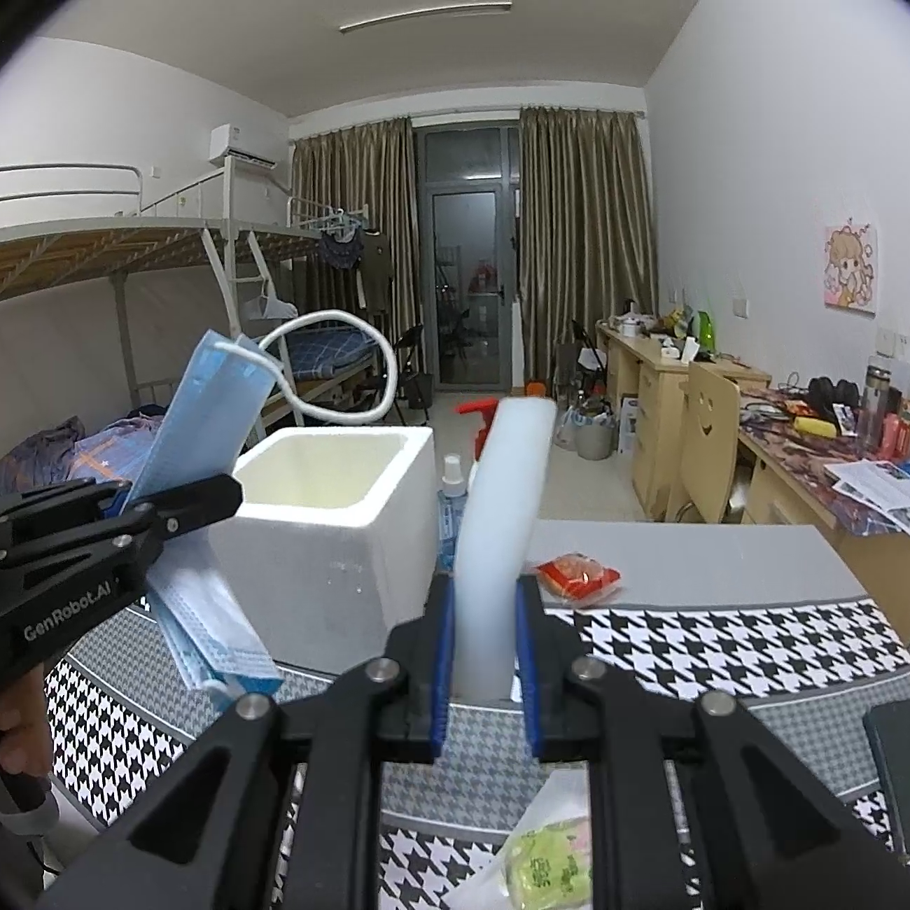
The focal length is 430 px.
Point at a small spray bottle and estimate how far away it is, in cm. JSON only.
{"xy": [453, 491], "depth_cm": 43.5}
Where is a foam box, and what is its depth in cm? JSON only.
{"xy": [343, 533], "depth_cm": 25.5}
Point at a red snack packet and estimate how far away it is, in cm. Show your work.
Pixel: (577, 576)
Endpoints: (541, 562), (611, 594)
Apparent size = √((611 - 541)² + (594 - 562)²) = 77 px
True size ≈ 8.0 cm
Depth = focal length · true size / apparent size = 430 · 8.0 / 77 = 44.7 cm
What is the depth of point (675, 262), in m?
2.726
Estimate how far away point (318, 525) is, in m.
0.255
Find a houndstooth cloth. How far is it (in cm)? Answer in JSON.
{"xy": [728, 645], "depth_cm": 33.5}
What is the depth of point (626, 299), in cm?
335.9
